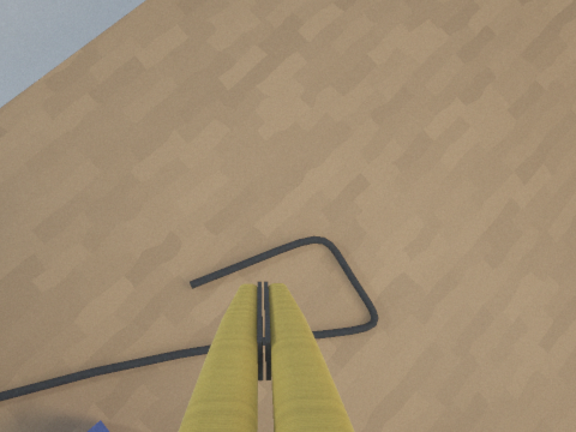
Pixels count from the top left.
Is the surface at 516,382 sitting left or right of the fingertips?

right

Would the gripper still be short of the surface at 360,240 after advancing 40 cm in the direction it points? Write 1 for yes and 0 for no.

0

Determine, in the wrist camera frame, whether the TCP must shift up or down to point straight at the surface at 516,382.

down

